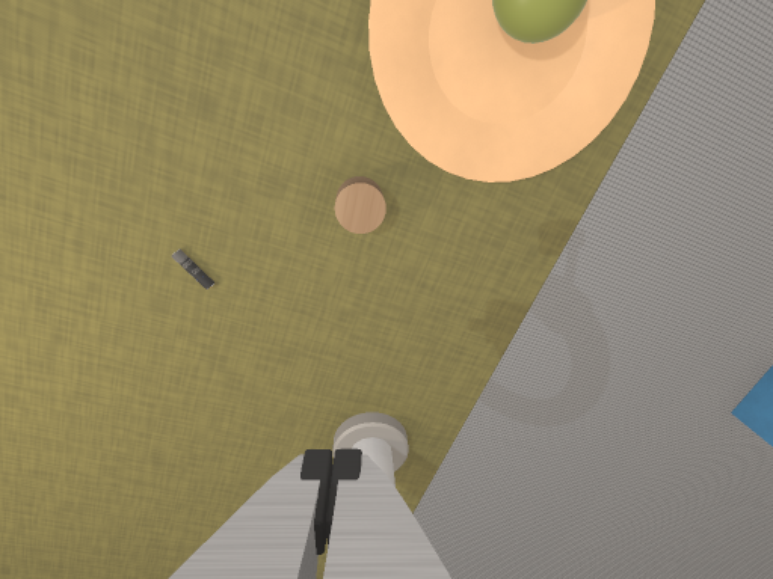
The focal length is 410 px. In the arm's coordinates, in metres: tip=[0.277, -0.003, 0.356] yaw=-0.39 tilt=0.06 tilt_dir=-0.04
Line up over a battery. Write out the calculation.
Battery: at (192, 269)
Going straight down, the gripper lands at: (347, 209)
Offset right in the image ≈ -0.147 m
Offset up in the image ≈ -0.063 m
Image right, in the arm's axes = (cos(yaw), sin(yaw)) = (cos(-0.39), sin(-0.39)) = (0.925, -0.380)
Image up, in the arm's axes = (-sin(yaw), cos(yaw)) = (0.380, 0.925)
Move = offset right × image right + offset up × image up = -0.147 × (0.925, -0.380) + (-0.063) × (0.380, 0.925) = (-0.160, -0.002) m
New position = tip + move = (0.277, -0.003) + (-0.160, -0.002) = (0.117, -0.005) m
Distance to move = √((-0.160)² + (-0.002)²) = 0.160 m
Already lined up (within 0.02 m)? 0.160 ≥ 0.02, so no
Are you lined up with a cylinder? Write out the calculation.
Cylinder: at (360, 205)
Going straight down, the gripper lands at: (347, 209)
Offset right in the image ≈ 0.011 m
Offset up in the image ≈ 0.003 m
Image right, in the arm's axes = (cos(yaw), sin(yaw)) = (cos(-0.39), sin(-0.39)) = (0.925, -0.380)
Image up, in the arm's axes = (-sin(yaw), cos(yaw)) = (0.380, 0.925)
Move = offset right × image right + offset up × image up = 0.011 × (0.925, -0.380) + 0.003 × (0.380, 0.925) = (0.011, -0.001) m
New position = tip + move = (0.277, -0.003) + (0.011, -0.001) = (0.288, -0.004) m
Distance to move = √(0.011² + (-0.001)²) = 0.011 m
Lined up (within 0.02 m)? 0.011 < 0.02, so yes
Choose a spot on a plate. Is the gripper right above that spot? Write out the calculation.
Plate: at (503, 83)
Going straight down, the gripper lands at: (347, 209)
Offset right in the image ≈ 0.132 m
Offset up in the image ≈ 0.099 m
Image right, in the arm's axes = (cos(yaw), sin(yaw)) = (cos(-0.39), sin(-0.39)) = (0.925, -0.380)
Image up, in the arm's axes = (-sin(yaw), cos(yaw)) = (0.380, 0.925)
Move = offset right × image right + offset up × image up = 0.132 × (0.925, -0.380) + 0.099 × (0.380, 0.925) = (0.160, 0.041) m
New position = tip + move = (0.277, -0.003) + (0.160, 0.041) = (0.437, 0.038) m
Distance to move = √(0.160² + 0.041²) = 0.165 m
Lined up (within 0.02 m)? 0.165 ≥ 0.02, so no
